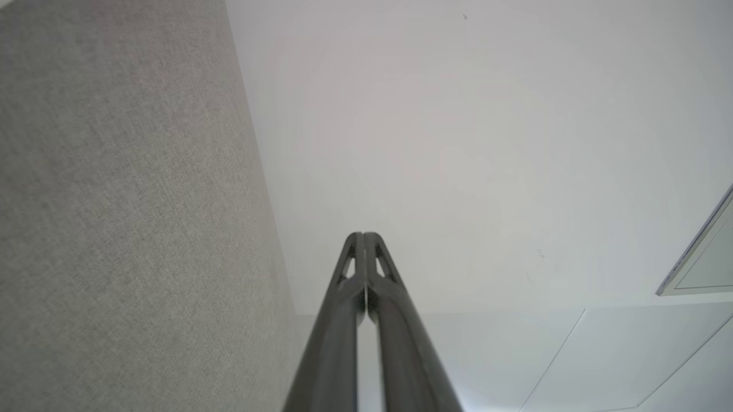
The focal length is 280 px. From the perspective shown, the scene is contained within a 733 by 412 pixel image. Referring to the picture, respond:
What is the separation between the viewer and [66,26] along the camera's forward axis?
13.5 cm

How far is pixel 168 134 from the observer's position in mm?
208

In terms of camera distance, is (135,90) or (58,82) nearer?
(58,82)

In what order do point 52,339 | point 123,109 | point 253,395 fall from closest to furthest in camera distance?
1. point 52,339
2. point 123,109
3. point 253,395

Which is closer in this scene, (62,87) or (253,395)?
(62,87)

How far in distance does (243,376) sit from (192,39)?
34.5 cm

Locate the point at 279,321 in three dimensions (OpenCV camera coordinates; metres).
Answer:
(-0.132, 0.192, 0.441)

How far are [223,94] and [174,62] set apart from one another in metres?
0.08

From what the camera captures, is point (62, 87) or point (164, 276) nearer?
point (62, 87)

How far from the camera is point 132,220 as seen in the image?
0.17m

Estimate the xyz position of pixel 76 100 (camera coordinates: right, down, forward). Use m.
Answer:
(-0.150, -0.051, 0.141)

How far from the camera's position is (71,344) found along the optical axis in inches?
5.37

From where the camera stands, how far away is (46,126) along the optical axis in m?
0.13

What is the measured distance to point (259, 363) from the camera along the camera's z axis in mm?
355

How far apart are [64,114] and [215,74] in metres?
0.17

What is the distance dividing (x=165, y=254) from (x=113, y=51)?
0.441 ft

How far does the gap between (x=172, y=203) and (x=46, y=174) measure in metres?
0.08

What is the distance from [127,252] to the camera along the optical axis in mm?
169

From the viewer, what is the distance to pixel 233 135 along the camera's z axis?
12.34 inches

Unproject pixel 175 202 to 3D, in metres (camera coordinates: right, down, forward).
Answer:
(-0.143, 0.003, 0.213)

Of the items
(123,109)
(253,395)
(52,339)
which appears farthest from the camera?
(253,395)

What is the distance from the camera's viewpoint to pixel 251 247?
13.54 inches

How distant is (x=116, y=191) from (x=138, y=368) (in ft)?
0.38
